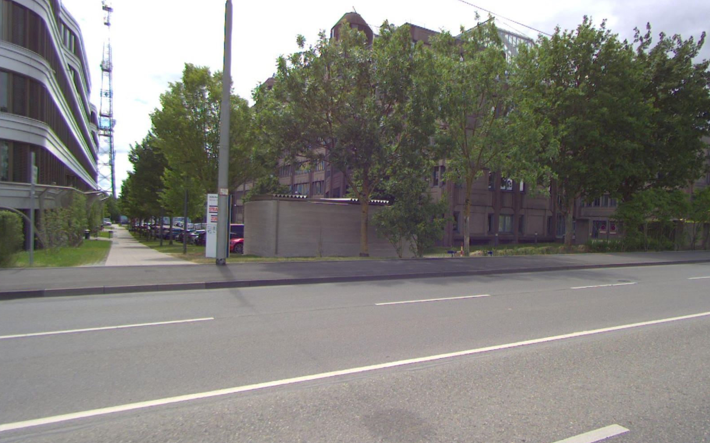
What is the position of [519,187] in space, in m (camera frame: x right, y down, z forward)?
(14.89, -2.98, 39.62)

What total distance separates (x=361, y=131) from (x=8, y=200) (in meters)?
21.1

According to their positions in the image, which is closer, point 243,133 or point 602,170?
point 243,133

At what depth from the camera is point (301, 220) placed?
18.1 meters

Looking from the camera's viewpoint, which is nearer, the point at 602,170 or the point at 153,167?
the point at 602,170

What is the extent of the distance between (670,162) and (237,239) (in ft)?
91.4

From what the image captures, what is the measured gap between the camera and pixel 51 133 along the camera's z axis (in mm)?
29262

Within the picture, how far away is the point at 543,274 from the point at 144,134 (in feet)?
93.9

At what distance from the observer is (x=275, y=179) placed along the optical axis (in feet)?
207

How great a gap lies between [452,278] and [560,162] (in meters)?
19.2

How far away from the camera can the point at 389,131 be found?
630 inches

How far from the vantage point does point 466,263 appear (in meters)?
14.7

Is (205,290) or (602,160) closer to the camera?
(205,290)

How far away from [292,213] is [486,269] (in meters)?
7.97

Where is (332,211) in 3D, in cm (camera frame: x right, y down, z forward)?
(-95, -44, 1882)

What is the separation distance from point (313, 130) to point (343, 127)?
3.74 feet

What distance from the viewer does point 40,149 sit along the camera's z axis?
26.7 m

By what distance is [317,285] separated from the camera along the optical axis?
1039 cm

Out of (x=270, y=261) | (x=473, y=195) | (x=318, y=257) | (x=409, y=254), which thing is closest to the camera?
(x=270, y=261)

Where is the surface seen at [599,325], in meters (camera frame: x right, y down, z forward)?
(3.69, 1.51, 6.57)

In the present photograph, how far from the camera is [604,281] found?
39.3 feet

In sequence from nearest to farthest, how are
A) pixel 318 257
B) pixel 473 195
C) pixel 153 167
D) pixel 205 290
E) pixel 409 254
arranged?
pixel 205 290
pixel 318 257
pixel 409 254
pixel 153 167
pixel 473 195

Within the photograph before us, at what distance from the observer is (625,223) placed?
85.3 feet
